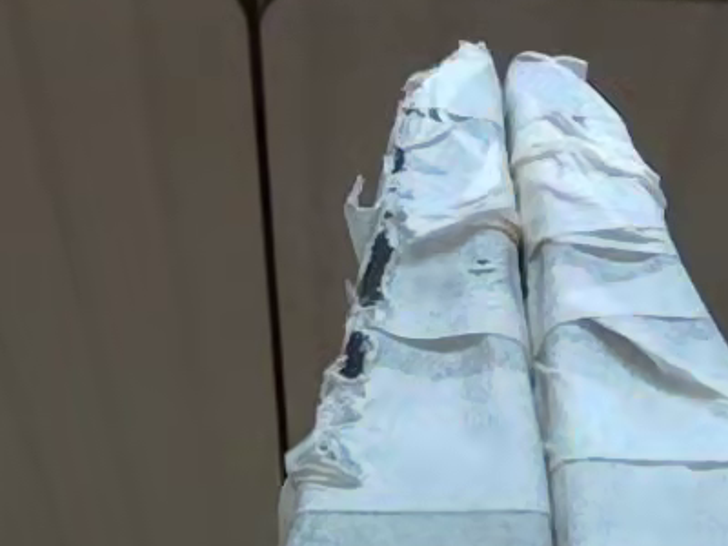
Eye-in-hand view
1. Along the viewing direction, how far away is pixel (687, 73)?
About 409 mm
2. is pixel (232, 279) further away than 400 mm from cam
Yep
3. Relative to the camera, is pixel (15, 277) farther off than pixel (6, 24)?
Yep
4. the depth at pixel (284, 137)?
About 443 mm
